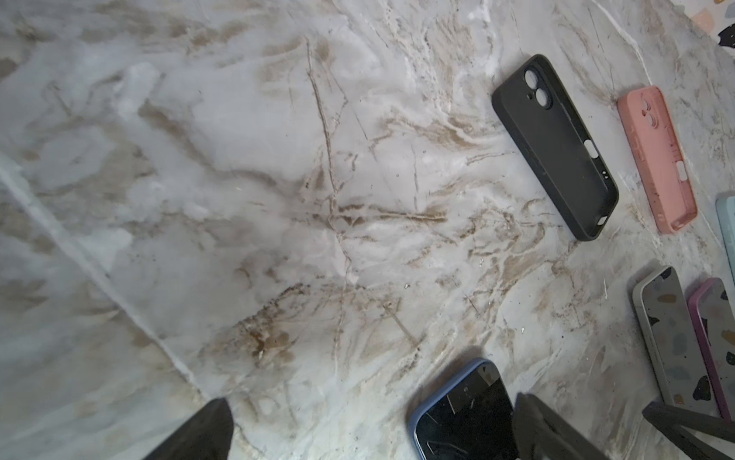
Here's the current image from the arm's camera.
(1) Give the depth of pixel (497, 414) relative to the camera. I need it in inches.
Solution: Around 7.2in.
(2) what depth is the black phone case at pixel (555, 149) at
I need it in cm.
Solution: It's about 26.2cm away.
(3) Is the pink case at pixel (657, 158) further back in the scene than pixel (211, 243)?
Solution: yes
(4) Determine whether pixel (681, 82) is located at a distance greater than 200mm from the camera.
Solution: yes
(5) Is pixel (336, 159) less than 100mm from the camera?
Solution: no
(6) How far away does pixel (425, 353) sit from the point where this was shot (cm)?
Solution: Depth: 18.4cm.
